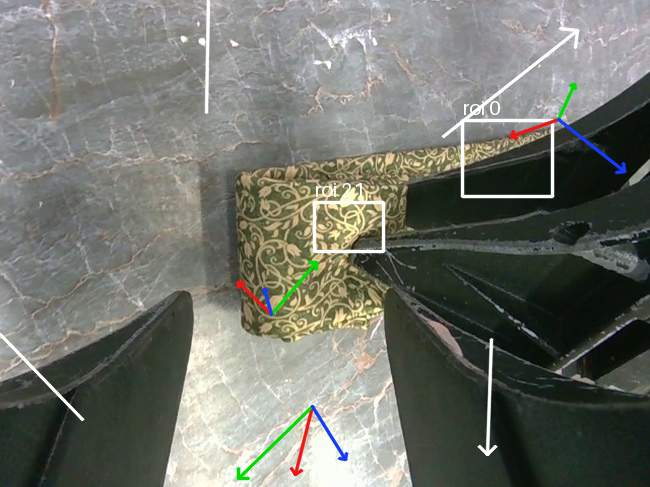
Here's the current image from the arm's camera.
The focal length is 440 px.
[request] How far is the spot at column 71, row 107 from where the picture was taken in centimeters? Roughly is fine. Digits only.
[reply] 14
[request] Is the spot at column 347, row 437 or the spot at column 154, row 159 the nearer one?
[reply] spot at column 154, row 159
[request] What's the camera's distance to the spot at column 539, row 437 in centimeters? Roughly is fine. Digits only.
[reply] 6
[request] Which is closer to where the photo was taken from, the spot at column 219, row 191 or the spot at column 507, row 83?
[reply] spot at column 219, row 191
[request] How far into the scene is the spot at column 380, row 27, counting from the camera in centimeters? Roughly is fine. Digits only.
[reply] 22
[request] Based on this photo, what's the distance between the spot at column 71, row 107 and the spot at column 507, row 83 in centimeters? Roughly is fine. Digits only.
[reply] 25
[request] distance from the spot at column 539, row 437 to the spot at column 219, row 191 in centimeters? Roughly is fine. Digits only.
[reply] 15
